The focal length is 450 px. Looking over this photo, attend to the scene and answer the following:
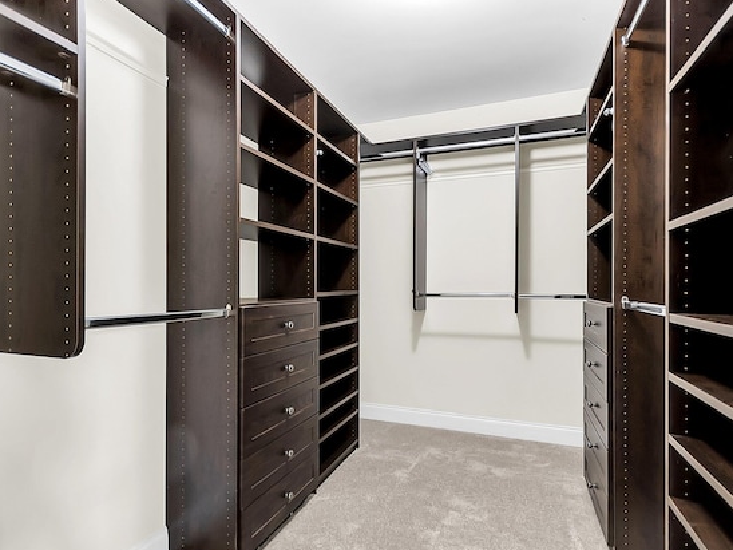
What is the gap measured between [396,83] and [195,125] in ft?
5.77

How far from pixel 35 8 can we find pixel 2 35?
0.14m

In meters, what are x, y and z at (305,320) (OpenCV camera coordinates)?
(-0.31, 0.23, 2.32)

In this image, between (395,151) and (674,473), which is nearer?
(674,473)

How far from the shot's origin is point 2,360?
51.9 inches

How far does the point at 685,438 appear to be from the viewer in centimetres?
127

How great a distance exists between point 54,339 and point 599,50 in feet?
10.2

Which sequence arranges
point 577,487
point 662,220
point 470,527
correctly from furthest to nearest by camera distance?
point 577,487, point 470,527, point 662,220

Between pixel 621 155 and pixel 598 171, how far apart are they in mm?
692

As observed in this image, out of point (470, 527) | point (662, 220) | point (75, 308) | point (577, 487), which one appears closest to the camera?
point (75, 308)

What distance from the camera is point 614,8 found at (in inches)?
91.4

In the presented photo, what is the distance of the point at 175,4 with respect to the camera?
1656 millimetres

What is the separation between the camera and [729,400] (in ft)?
3.34

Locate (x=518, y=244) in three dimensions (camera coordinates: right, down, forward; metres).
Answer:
(1.05, -0.21, 3.17)

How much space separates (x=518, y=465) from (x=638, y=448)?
1.22 m

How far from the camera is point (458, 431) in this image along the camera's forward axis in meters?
3.52

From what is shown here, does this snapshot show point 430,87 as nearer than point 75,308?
No

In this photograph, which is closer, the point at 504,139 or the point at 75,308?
the point at 75,308

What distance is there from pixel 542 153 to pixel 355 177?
1.40 meters

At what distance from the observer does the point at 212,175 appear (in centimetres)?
180

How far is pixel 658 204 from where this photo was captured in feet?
5.77

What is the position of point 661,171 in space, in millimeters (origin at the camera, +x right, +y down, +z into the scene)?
(1112, -389, 1741)

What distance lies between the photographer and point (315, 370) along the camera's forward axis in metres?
2.44
